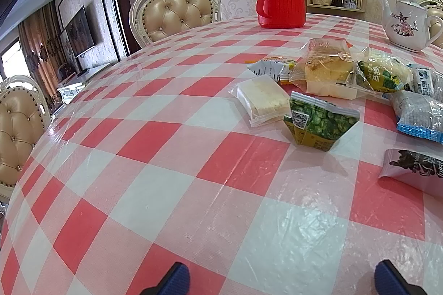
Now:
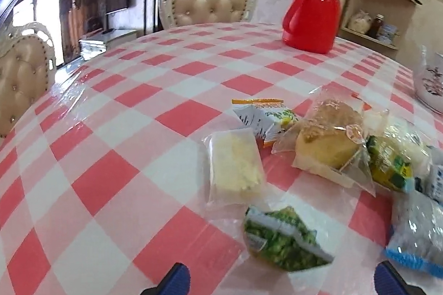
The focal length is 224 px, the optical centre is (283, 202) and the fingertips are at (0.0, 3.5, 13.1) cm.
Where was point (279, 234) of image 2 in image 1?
[316, 108]
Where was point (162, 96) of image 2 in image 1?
[178, 81]
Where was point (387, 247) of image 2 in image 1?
[398, 123]
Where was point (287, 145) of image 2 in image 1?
[298, 77]
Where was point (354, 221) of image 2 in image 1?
[367, 119]
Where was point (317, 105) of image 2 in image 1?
[311, 48]
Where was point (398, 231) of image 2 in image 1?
[402, 113]
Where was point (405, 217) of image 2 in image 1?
[404, 103]
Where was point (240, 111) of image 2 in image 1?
[253, 67]
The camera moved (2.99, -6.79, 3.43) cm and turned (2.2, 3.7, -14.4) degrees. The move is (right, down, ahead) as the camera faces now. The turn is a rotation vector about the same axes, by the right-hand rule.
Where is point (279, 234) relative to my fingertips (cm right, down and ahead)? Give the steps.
In image 1: (316, 108)
Lens distortion: small
With the camera's turn undone = (316, 108) rotated by (-2.2, -3.7, 14.4) degrees = (322, 128)
Shift in y = 128 - 234 = -106 px
Pixels from centre = 128 - 202 = -74 px
Depth = (focal length · move down - pixels from centre · move ahead) / shift = (224 · (-6.79) - (-74) · 3.43) / (-106) = (-1520.96 - (-253.82)) / (-106) = -1267.14 / (-106) = 12.0 cm
Right of the camera = (x - centre x) · depth / focal length = (279 - 283) · 12.0 / 224 = -0.2 cm
Down from the camera = (y - centre y) · depth / focal length = (234 - 202) · 12.0 / 224 = 1.7 cm
From the fingertips = (right, down, depth) - fingertips = (-0.2, 1.7, 12.0) - (0.0, 3.5, 13.1) = (-0.2, -1.8, -1.1) cm
Would the fingertips close on that exact spot? no
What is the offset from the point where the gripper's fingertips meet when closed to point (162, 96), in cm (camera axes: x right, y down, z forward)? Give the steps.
In image 1: (178, 81)
Lens distortion: too large to triangulate
Depth by eye ≈ 23.3 cm
Right of the camera ≈ -15.4 cm
Down from the camera ≈ -13.6 cm
From the fingertips = (right, down, depth) - fingertips = (-15.4, -13.6, 23.3) - (0.0, 3.5, 13.1) = (-15.4, -17.1, 10.2) cm
Would the fingertips close on that exact spot? no
